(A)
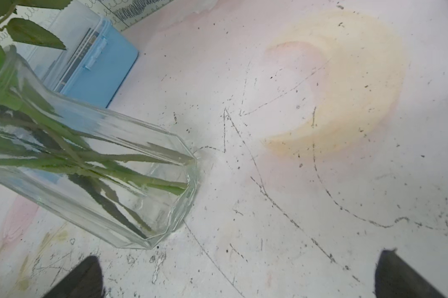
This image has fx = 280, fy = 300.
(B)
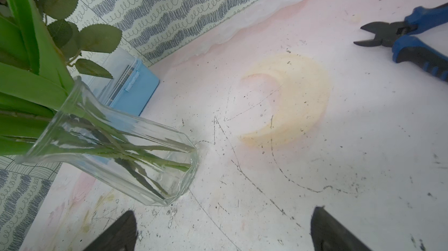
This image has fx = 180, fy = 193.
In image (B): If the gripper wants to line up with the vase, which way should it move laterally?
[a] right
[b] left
[b]
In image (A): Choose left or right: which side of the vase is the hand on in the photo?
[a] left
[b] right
[b]
